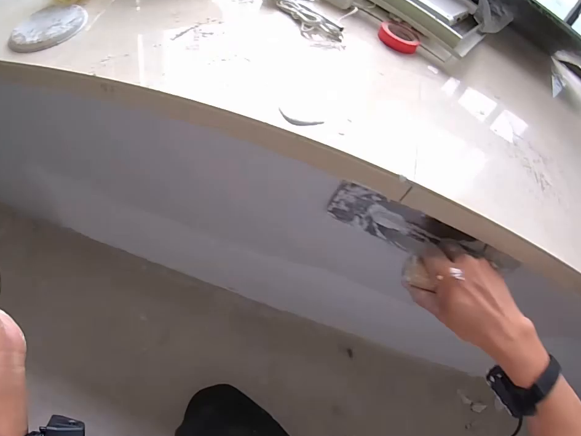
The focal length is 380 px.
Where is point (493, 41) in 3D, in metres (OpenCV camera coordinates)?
(0.404, -0.366, 0.619)

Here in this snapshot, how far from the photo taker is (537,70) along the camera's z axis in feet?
2.24

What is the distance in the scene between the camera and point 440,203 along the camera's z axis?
0.35 m

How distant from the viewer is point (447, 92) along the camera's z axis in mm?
440

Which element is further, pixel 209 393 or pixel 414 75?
pixel 209 393

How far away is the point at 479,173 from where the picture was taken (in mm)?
376

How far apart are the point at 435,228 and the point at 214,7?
0.39m

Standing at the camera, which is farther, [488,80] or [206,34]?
[488,80]

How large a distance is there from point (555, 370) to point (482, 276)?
131 millimetres

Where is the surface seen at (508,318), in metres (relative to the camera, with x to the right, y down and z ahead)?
(0.221, 0.093, 0.325)

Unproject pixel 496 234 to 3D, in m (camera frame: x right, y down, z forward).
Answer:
(0.218, 0.011, 0.359)

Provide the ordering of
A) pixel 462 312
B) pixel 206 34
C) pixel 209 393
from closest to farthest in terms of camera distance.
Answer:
pixel 462 312
pixel 206 34
pixel 209 393

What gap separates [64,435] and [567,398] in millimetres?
462

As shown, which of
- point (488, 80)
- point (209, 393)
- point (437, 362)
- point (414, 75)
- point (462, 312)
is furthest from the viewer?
point (437, 362)

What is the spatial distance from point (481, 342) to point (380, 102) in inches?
10.74

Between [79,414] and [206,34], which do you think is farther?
[79,414]

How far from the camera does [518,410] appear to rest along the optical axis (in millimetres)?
328

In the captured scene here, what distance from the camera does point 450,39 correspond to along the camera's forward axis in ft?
1.51

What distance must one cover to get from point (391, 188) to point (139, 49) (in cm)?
29.9

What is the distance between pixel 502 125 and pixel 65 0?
24.15 inches

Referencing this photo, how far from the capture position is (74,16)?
363 millimetres

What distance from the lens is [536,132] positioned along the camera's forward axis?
468 millimetres

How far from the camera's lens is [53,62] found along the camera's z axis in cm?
32.8
